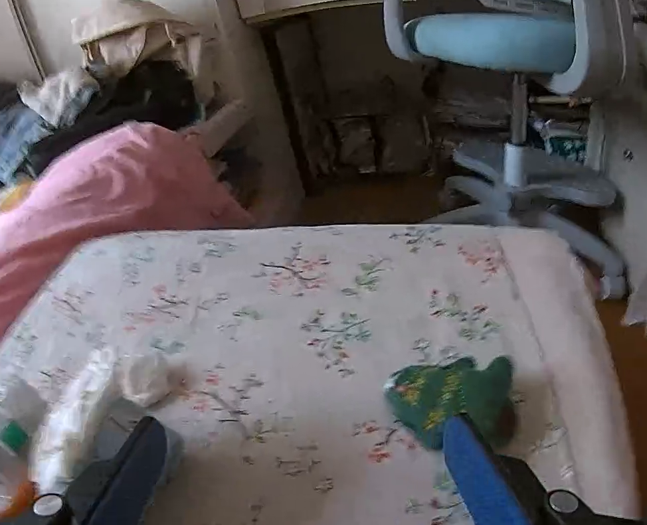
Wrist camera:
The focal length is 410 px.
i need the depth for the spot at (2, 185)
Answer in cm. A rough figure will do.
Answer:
Roughly 73 centimeters
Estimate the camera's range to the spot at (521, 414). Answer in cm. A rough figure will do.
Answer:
Roughly 18 centimeters
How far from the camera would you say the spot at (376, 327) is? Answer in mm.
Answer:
Roughly 250 millimeters
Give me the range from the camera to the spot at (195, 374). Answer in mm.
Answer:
Roughly 247 millimeters
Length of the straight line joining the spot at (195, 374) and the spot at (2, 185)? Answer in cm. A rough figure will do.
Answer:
Roughly 86 centimeters
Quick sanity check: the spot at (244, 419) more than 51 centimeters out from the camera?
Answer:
No
